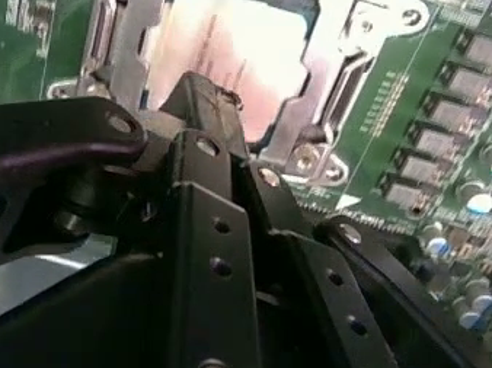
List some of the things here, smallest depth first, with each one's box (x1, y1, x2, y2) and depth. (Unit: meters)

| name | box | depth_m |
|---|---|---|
| cylindrical capacitor | [418, 223, 450, 257] | 0.195 |
| cylindrical capacitor | [453, 297, 480, 329] | 0.208 |

